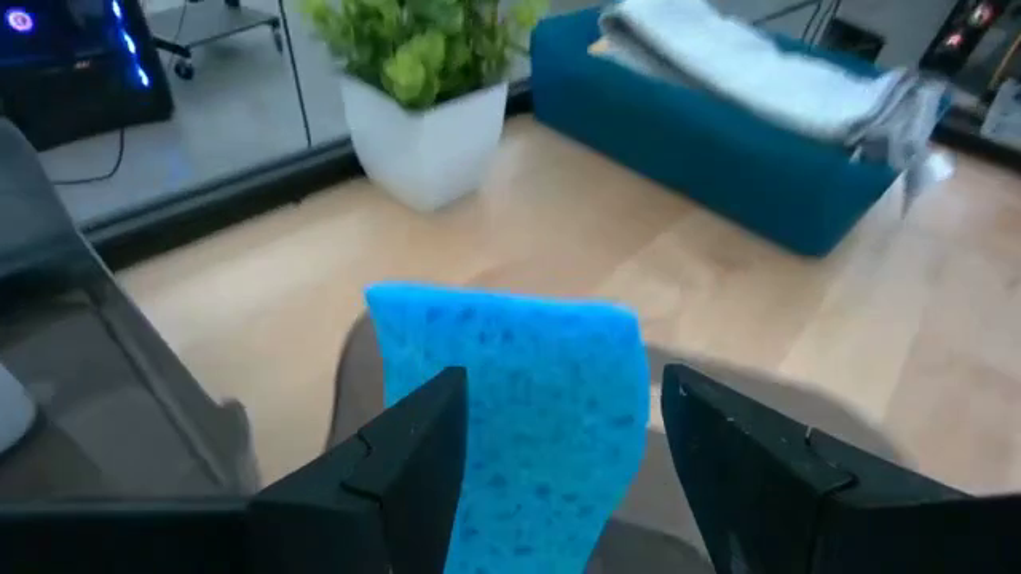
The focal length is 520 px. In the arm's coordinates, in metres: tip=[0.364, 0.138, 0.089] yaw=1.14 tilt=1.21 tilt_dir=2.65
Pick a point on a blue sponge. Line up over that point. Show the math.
Blue sponge: at (535, 391)
Where the gripper would land: (545, 433)
Error right in the image: about -0.003 m
Error up in the image: about 0.006 m
Image right, in the arm's axes = (cos(yaw), sin(yaw)) = (cos(1.14), sin(1.14)) = (0.418, 0.909)
Image up, in the arm's axes = (-sin(yaw), cos(yaw)) = (-0.909, 0.418)
Move = error right * image right + error up * image up = -0.003 * (0.418, 0.909) + 0.006 * (-0.909, 0.418) = (-0.007, 0.000) m
Goal = tip + move = (0.364, 0.138) + (-0.007, 0.000) = (0.357, 0.138) m
Distance to move = sqrt((-0.007)^2 + 0.000^2) = 0.007 m
Lined up to begin with (within 0.02 m)? 0.007 < 0.02, so yes
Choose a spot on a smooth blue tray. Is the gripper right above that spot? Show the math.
Smooth blue tray: at (702, 152)
Where the gripper would land: (545, 433)
Error right in the image: about 0.114 m
Error up in the image: about 0.228 m
Image right, in the arm's axes = (cos(yaw), sin(yaw)) = (cos(1.14), sin(1.14)) = (0.418, 0.909)
Image up, in the arm's axes = (-sin(yaw), cos(yaw)) = (-0.909, 0.418)
Move = error right * image right + error up * image up = 0.114 * (0.418, 0.909) + 0.228 * (-0.909, 0.418) = (-0.160, 0.199) m
Goal = tip + move = (0.364, 0.138) + (-0.160, 0.199) = (0.204, 0.337) m
Distance to move = sqrt((-0.160)^2 + 0.199^2) = 0.255 m
Lined up (within 0.02 m)? 0.255 >= 0.02, so no
